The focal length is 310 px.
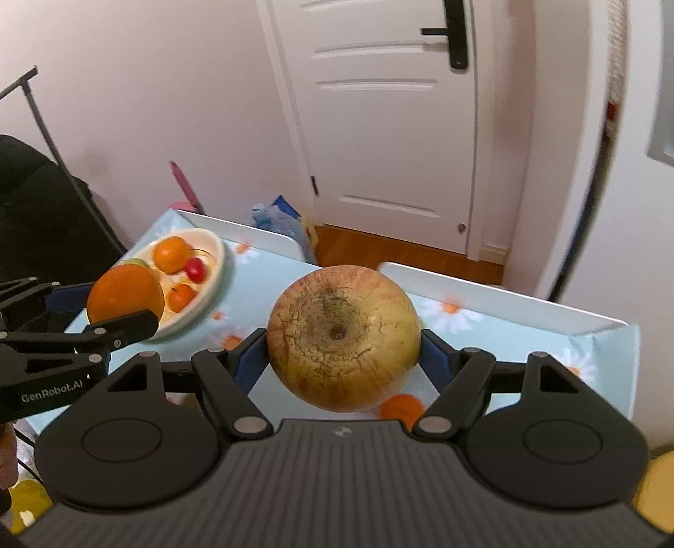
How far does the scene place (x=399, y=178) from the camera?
1.27m

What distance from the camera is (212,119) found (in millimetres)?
984

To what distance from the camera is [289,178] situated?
57.48 inches

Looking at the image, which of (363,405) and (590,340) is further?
(590,340)

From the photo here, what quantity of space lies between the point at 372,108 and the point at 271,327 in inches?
45.75

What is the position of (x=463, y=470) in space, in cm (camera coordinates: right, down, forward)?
(2.1, 3.7, 4.2)

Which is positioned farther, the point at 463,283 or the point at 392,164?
the point at 392,164

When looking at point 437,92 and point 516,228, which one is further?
point 516,228

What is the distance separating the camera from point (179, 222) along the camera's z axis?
1.567ft

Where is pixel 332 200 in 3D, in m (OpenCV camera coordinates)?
(-0.038, -0.290, 1.555)

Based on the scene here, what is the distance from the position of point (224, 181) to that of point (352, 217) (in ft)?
2.24

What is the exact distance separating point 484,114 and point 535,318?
0.89 metres

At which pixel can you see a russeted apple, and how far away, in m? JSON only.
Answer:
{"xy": [343, 337], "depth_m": 0.112}

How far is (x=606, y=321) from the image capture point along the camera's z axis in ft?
0.70

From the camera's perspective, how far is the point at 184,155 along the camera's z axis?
3.059 feet

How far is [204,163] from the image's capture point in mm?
1020

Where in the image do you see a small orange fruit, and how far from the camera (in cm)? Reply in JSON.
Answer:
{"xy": [400, 406], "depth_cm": 21.7}

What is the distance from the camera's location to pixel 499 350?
0.26m

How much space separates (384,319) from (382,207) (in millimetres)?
1354
